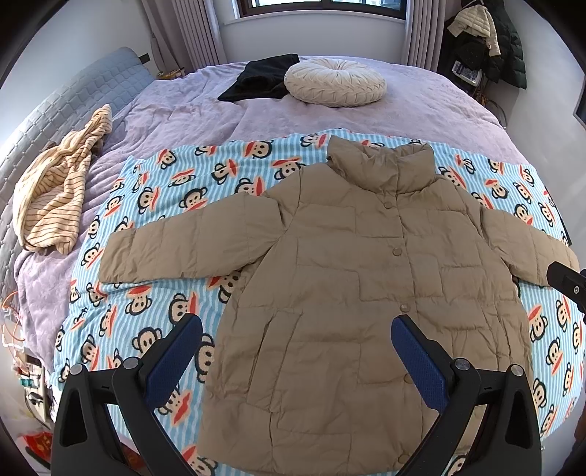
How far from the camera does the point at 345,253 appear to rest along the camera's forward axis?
1.187 ft

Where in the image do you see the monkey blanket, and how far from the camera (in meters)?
(154, 205), 0.480 meters

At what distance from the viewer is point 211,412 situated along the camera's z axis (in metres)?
0.243

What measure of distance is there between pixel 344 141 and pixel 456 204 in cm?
27.2

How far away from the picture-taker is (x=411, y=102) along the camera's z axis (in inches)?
24.61

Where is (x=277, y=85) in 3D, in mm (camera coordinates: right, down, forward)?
(-67, -627, 697)

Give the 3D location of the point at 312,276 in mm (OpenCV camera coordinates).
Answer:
(27, 40, 346)

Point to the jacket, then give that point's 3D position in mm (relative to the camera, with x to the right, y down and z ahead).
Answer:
(352, 293), at (85, 64, 323)

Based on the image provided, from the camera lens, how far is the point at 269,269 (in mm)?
363

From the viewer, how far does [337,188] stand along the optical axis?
16.14 inches

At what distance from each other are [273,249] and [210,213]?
6.38 inches

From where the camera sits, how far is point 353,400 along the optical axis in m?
0.234

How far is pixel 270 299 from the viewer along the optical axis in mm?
338

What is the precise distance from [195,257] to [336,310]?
0.849 feet

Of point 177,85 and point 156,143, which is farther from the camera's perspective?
point 177,85

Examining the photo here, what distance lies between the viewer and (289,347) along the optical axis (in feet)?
0.938

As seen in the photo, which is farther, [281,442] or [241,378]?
[241,378]

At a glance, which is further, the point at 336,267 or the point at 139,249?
the point at 139,249

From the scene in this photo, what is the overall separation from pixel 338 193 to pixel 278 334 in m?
0.271
